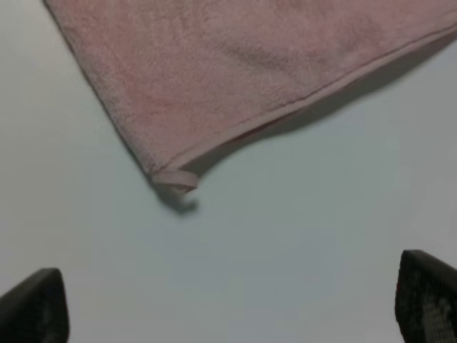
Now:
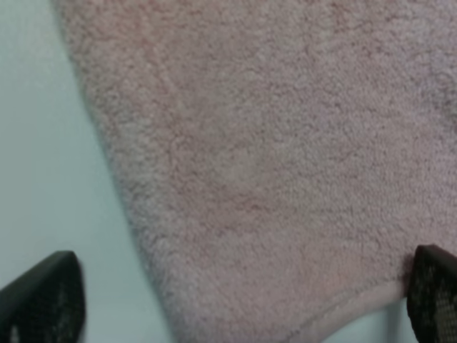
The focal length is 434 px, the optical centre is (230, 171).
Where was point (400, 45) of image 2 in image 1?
[215, 27]
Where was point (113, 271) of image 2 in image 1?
[110, 147]
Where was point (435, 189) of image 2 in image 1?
[244, 85]
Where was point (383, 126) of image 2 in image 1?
[216, 62]
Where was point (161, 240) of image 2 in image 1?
[127, 118]
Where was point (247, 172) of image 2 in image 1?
[160, 88]
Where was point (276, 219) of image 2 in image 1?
[176, 106]
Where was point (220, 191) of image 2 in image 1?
[149, 96]
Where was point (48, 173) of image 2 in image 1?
[73, 106]
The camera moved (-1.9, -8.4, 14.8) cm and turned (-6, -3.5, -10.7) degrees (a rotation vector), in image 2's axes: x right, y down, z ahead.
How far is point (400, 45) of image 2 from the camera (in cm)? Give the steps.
Same point in image 1: (215, 27)
Lens distortion: small
With the camera's turn undone = (215, 27) rotated by (6, 3.5, 10.7) degrees = (274, -23)
Parallax in x = 274 - 400 = -126 px
Pixels from centre = 274 - 230 = 44 px
Depth = (focal length * move right - pixels from centre * move ahead) / parallax = (434 * (-1.9) - 44 * 14.8) / (-126) = (-824.6 - 651.2) / (-126) = -1475.8 / (-126) = 11.7 cm
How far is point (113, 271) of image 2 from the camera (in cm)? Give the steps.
Same point in image 1: (110, 147)
Lens distortion: small
With the camera's turn undone = (110, 147) rotated by (6, 3.5, 10.7) degrees = (147, 82)
Parallax in y = 82 - 271 = -189 px
Pixels from centre = 82 - 171 = -89 px
Depth = (focal length * move down - pixels from centre * move ahead) / parallax = (434 * (-8.4) - (-89) * 14.8) / (-189) = (-3645.6 - (-1317.2)) / (-189) = -2328.4 / (-189) = 12.3 cm
